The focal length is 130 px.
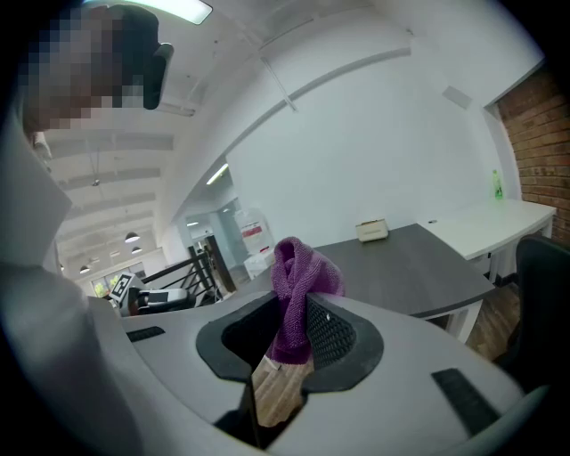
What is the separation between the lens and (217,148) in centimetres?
154.7

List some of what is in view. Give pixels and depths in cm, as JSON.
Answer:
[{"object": "cloth", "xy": [298, 293], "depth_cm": 9.8}]

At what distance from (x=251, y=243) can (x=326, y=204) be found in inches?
30.13

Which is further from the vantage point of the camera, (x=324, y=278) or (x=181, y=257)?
(x=181, y=257)

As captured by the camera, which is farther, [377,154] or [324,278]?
[377,154]

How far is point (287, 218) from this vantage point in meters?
1.297

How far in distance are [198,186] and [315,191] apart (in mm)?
2142

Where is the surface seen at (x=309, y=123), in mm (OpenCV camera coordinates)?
(160, -878, 982)

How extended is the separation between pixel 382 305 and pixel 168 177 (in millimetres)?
4383

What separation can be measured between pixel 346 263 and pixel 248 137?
155.2 cm

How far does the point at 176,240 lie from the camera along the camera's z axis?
140.89 inches

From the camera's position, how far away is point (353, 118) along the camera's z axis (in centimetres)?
81.5

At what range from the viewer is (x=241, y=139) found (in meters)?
1.359

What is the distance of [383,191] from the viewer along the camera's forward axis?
0.849m

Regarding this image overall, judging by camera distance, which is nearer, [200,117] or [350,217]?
[350,217]

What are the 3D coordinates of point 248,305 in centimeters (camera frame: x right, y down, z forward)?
(-2.7, 5.2, 7.6)

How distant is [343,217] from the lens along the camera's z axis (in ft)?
3.419

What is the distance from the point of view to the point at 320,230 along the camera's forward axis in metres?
1.163
